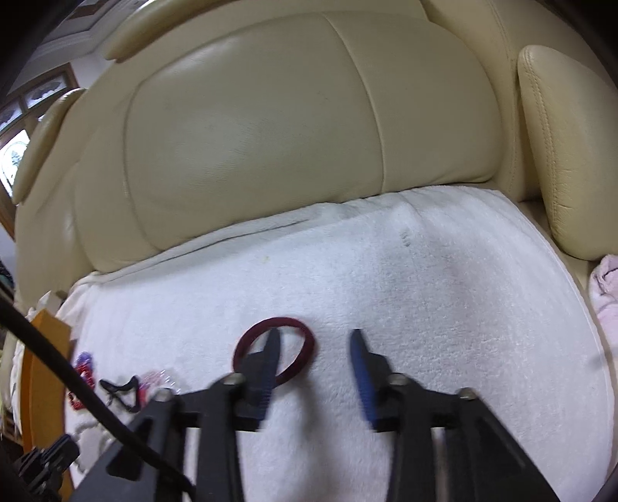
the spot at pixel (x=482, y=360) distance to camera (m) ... 0.11
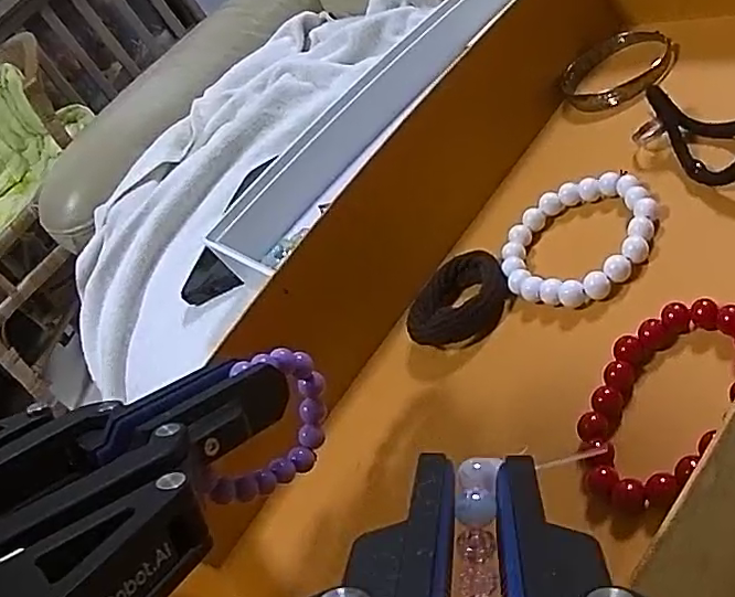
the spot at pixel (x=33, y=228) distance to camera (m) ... 1.44
